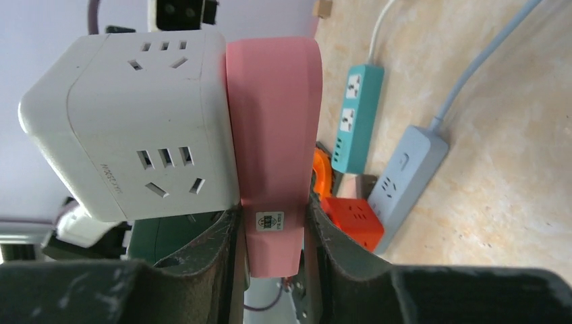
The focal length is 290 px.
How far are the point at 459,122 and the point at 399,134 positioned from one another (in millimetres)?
85

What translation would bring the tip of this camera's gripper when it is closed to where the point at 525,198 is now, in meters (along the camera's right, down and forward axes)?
(0.191, 0.007, 0.077)

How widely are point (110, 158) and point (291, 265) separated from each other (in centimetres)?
11.1

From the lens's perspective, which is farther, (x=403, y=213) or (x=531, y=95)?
(x=403, y=213)

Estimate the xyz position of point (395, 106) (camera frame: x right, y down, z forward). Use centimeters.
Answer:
(14.4, -7.5, 38.2)

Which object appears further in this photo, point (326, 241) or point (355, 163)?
point (355, 163)

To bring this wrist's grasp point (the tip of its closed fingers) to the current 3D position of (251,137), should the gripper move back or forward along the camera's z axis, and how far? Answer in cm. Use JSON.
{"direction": "back", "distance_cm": 4.6}

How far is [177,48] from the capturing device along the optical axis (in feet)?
0.324

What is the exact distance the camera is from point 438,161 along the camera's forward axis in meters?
0.300

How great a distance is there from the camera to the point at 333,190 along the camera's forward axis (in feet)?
1.643

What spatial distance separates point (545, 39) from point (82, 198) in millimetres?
318

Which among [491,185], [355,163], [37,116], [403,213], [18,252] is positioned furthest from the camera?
[18,252]

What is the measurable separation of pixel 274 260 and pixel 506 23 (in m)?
0.283

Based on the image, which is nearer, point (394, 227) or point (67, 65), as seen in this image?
point (67, 65)

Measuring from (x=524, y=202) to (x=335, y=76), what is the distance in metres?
0.395

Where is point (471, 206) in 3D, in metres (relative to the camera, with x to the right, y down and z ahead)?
(0.172, 0.039, 0.267)

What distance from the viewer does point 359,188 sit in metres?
0.397

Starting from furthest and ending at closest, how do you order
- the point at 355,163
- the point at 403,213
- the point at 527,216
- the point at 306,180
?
the point at 355,163 → the point at 403,213 → the point at 527,216 → the point at 306,180

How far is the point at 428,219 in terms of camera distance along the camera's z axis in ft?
1.028

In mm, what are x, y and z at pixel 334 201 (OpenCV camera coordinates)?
(60, 46, 359)

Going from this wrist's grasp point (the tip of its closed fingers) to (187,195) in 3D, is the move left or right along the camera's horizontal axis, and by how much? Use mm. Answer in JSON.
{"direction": "left", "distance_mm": 32}

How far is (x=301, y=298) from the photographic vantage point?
1.917 feet

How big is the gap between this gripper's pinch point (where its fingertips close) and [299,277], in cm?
48.9

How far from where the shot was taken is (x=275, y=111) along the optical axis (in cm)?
9.8

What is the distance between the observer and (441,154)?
0.972ft

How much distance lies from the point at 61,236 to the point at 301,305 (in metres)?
0.432

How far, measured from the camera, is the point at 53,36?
599mm
